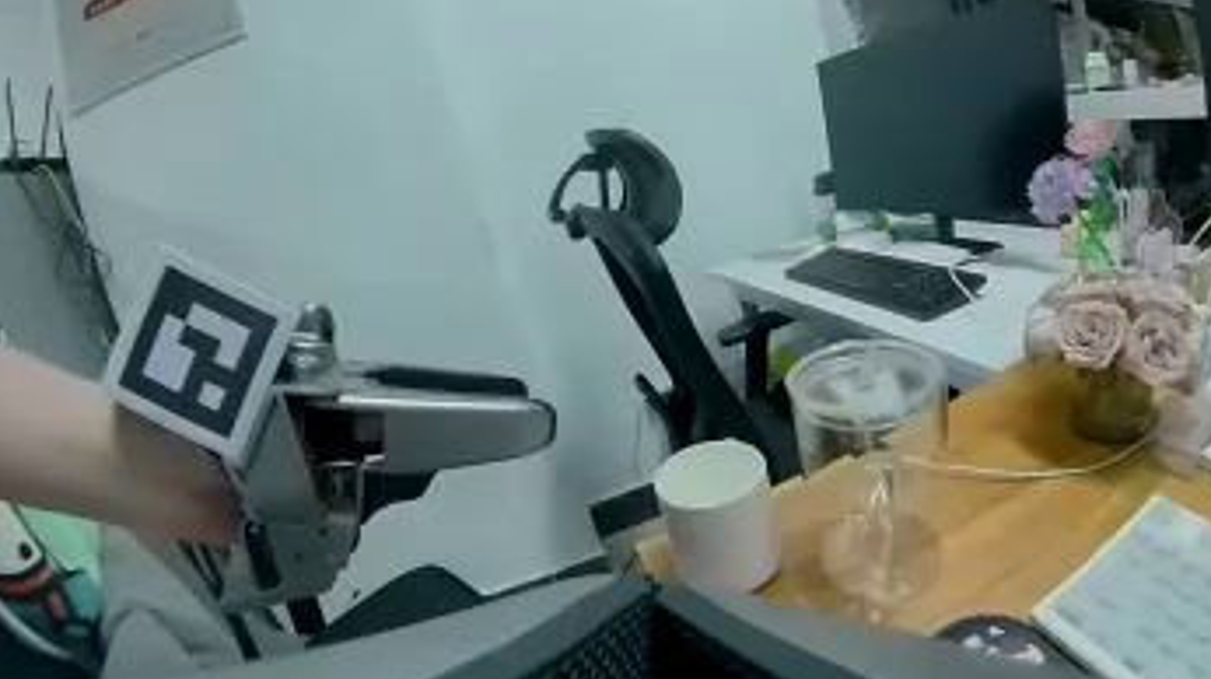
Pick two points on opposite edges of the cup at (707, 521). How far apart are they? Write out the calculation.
True span ≈ 7.7 cm
Edges: (665, 532), (774, 505)
Span in the image = √((774 - 665)² + (532 - 505)²) = 112 px
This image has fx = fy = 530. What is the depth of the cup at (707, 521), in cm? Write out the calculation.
Depth = focal length · true span / span in the image = 530 · 7.7 / 112 = 36.4 cm
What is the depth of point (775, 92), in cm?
138.9
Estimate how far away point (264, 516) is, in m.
0.18
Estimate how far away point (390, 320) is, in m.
1.10
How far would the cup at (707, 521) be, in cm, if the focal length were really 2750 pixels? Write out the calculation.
Depth = focal length · true span / span in the image = 2750 · 7.7 / 112 = 189.1 cm
